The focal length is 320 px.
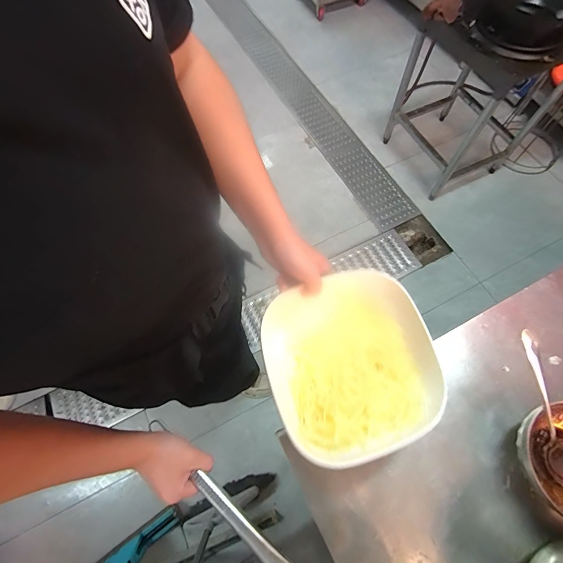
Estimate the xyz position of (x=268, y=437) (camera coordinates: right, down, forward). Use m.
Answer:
(-0.052, 0.641, 1.315)

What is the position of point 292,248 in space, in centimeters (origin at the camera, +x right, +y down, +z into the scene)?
(1.5, -4.7, 45.8)

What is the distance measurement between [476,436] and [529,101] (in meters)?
2.201

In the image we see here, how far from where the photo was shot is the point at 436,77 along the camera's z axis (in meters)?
2.193

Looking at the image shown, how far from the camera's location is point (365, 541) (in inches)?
19.42

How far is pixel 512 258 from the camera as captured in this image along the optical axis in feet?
5.298

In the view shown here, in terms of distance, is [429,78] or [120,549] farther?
[429,78]

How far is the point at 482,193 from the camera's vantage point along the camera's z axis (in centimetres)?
176.5

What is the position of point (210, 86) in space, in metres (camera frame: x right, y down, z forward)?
(-0.086, -0.235, 0.385)

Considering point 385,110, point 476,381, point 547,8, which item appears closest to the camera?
point 476,381

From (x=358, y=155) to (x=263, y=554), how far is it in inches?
75.73

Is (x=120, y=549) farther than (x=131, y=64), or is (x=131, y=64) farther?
(x=120, y=549)

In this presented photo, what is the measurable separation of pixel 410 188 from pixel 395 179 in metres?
0.098

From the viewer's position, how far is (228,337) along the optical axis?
0.505 meters

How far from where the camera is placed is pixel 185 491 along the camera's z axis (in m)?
0.472

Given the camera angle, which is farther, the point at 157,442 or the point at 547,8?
the point at 547,8

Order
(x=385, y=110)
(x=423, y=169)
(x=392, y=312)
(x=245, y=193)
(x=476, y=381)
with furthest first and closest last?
(x=385, y=110) > (x=423, y=169) > (x=476, y=381) > (x=392, y=312) > (x=245, y=193)

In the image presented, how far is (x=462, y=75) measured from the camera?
2.103 m

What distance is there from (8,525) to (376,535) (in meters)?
1.417

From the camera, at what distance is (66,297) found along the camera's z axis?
0.377 m

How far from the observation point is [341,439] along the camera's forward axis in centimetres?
45.5

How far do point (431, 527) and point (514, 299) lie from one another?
0.453 metres

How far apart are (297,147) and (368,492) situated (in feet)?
6.108
